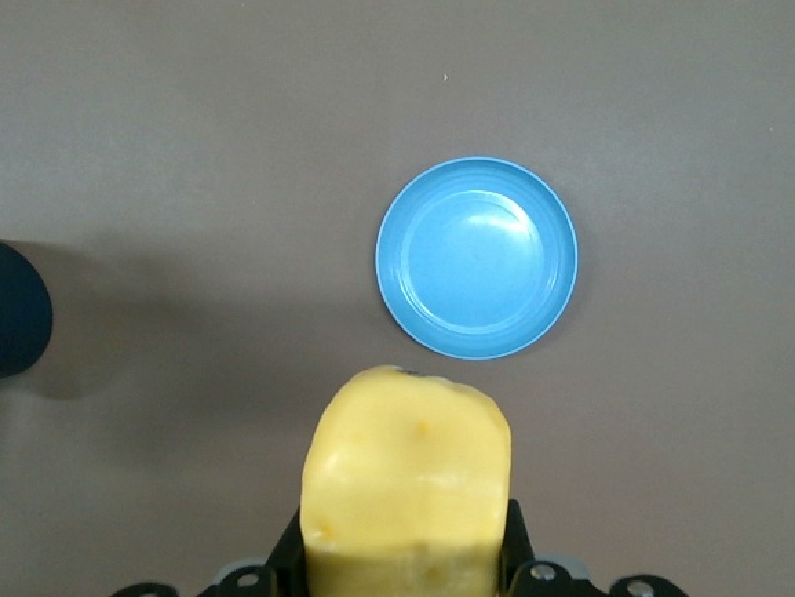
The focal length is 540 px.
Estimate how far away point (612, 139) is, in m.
0.515
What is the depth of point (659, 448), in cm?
56.6
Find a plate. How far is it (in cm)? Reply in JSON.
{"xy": [476, 240], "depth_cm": 53.5}
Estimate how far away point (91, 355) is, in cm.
59.3
